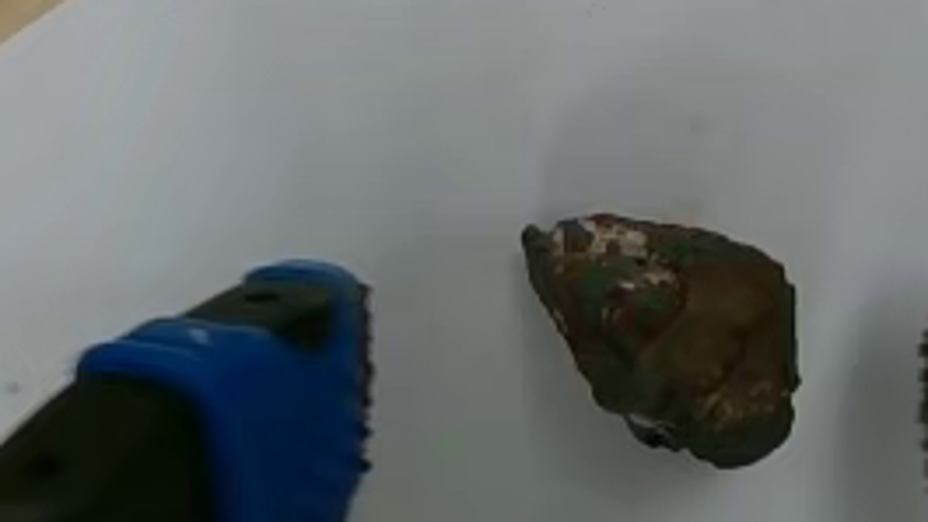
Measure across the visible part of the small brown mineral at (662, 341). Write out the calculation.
Actual span ≈ 1.9 cm
Edges: (565, 341), (796, 341)
Span in the image = 796 - 565 = 231 px
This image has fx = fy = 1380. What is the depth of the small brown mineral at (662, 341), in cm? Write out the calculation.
Distance from the camera = focal length × actual span / span in the image = 1380 × 1.9 / 231 = 11.4 cm
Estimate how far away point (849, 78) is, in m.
0.12
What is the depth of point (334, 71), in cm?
11.7
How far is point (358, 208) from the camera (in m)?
0.12
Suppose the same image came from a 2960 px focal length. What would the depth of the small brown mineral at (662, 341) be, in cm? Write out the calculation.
Distance from the camera = focal length × actual span / span in the image = 2960 × 1.9 / 231 = 24.3 cm
